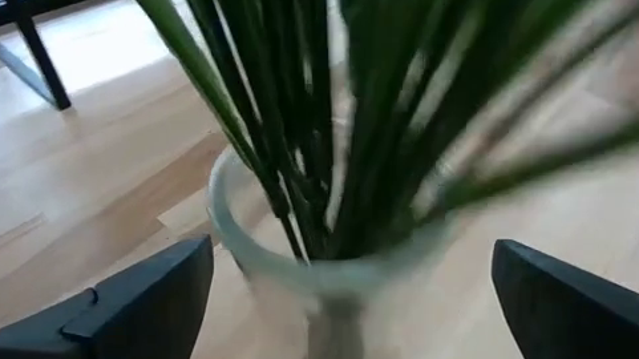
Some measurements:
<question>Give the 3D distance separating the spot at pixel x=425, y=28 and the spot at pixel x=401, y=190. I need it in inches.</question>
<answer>1.5 in</answer>
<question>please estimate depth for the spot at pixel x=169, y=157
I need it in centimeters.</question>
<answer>30.0 cm</answer>
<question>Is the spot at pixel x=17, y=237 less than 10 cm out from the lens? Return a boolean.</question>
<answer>false</answer>
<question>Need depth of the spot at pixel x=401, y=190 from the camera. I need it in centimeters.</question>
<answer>10.5 cm</answer>
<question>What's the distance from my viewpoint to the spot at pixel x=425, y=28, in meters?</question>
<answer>0.082 m</answer>
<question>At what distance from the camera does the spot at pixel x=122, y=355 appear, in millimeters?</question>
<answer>66 mm</answer>
